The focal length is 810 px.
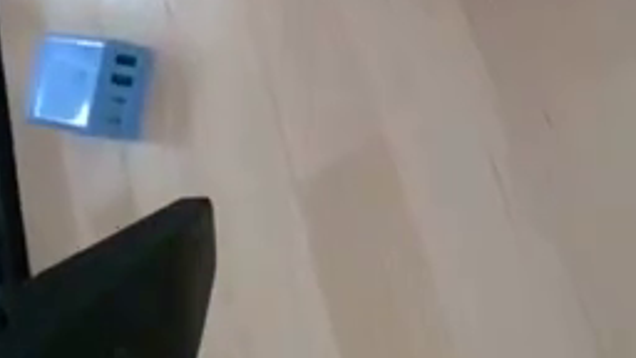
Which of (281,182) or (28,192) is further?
(28,192)

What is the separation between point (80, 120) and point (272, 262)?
0.12 m

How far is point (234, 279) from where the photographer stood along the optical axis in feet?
1.12

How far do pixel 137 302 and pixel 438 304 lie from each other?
200mm

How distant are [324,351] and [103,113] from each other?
0.16 metres

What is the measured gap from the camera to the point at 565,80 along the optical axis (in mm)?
249

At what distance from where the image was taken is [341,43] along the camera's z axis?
31.3cm

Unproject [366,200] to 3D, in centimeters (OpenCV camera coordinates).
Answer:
(1.8, 0.7, 29.8)

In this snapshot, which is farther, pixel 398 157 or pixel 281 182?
pixel 281 182

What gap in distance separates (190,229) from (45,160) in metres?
0.37

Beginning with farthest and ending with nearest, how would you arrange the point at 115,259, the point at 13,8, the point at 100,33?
the point at 13,8 > the point at 100,33 > the point at 115,259

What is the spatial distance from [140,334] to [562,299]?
185mm

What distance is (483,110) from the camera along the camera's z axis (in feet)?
0.88

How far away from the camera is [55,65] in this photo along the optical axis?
0.39 meters

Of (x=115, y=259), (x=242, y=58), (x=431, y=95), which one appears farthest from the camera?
(x=242, y=58)

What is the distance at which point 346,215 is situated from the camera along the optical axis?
304 mm

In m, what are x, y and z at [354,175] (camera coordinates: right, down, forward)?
(0.014, -0.002, 0.303)

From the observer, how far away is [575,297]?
0.24 m

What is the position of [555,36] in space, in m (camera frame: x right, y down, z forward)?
(0.077, -0.046, 0.252)

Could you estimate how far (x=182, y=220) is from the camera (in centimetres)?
10.0

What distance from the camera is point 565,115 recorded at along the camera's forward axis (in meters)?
0.25

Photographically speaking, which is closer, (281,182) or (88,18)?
(281,182)

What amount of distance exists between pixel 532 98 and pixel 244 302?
14.7cm
